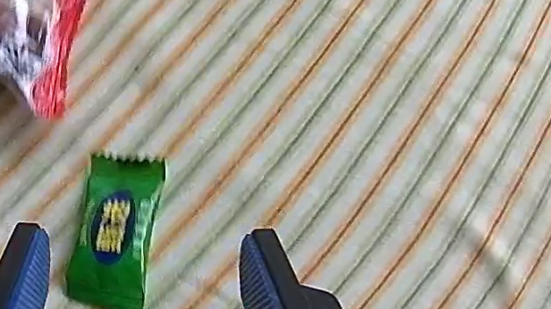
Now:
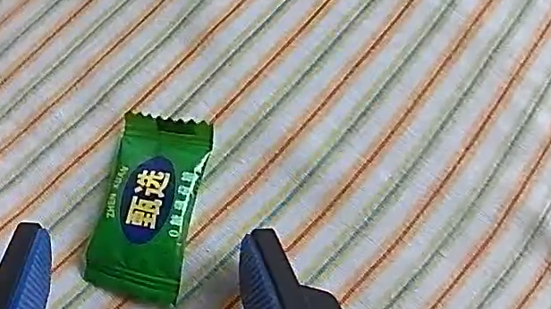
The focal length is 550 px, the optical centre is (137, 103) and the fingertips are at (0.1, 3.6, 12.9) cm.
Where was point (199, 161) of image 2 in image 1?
[155, 190]
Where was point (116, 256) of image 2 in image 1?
[91, 276]
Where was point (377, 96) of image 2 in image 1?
[308, 124]
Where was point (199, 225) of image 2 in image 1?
[158, 246]
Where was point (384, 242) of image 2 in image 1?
[317, 251]
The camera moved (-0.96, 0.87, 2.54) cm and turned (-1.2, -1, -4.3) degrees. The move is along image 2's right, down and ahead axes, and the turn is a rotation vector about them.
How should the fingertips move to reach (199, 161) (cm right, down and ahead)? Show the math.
Same point in image 1: (155, 190)
Lens distortion: small
Without the rotation = (155, 190) rotated by (1.2, 1, 4.3) degrees = (158, 180)
Parallax in x = 158 - 199 = -41 px
Pixels from centre = 158 - 137 = 21 px
Depth = (focal length · move right - pixels from centre · move ahead) / parallax = (550 · (-0.96) - 21 · 2.54) / (-41) = (-528 - 53.34) / (-41) = -581.34 / (-41) = 14.2 cm
Right of the camera = (x - centre x) · depth / focal length = (199 - 137) · 14.2 / 550 = 1.6 cm
Down from the camera = (y - centre y) · depth / focal length = (161 - 103) · 14.2 / 550 = 1.5 cm
From the fingertips = (right, down, depth) - fingertips = (1.6, 1.5, 14.2) - (0.1, 3.6, 12.9) = (1.5, -2.1, 1.3) cm
Between the fingers? no
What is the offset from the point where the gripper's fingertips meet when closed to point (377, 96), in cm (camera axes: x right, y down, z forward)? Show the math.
Same point in image 1: (308, 124)
Lens distortion: too large to triangulate
Depth by eye ≈ 13.9 cm
Right of the camera ≈ 6.5 cm
Down from the camera ≈ -0.2 cm
From the fingertips = (right, down, depth) - fingertips = (6.5, -0.2, 13.9) - (0.1, 3.6, 12.9) = (6.4, -3.8, 1.0) cm
Between the fingers? no
